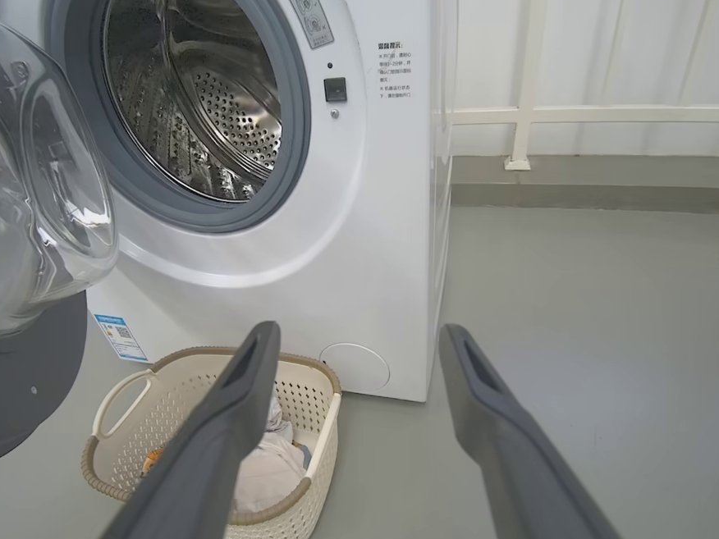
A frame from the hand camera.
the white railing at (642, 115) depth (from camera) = 1.014 m.
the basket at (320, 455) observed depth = 0.388 m.
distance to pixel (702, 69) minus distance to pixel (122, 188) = 0.437 m.
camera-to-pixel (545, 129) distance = 1.176 m.
